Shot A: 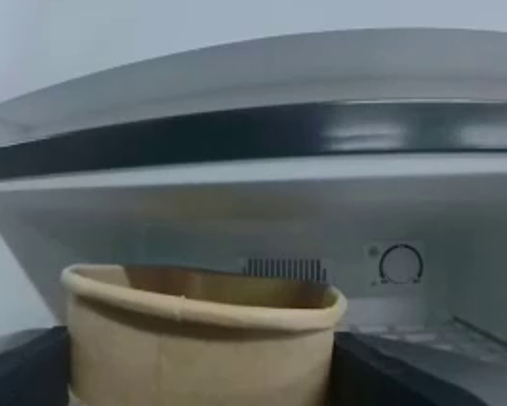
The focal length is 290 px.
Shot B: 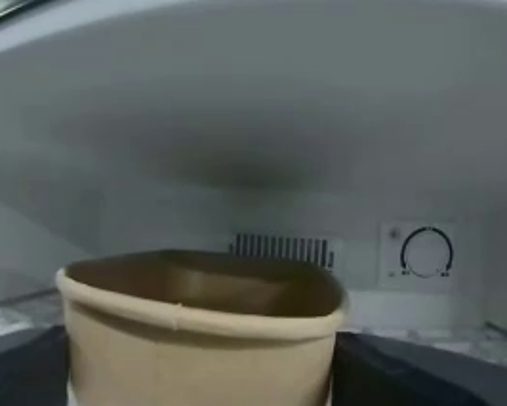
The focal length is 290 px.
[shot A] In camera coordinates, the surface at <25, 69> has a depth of 473 mm.
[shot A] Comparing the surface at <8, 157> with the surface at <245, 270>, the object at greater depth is the surface at <245, 270>.
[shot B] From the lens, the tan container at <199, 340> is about 63 mm away.
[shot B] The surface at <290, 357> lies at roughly 65 mm from the camera.
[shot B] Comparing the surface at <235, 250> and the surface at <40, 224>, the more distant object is the surface at <235, 250>.
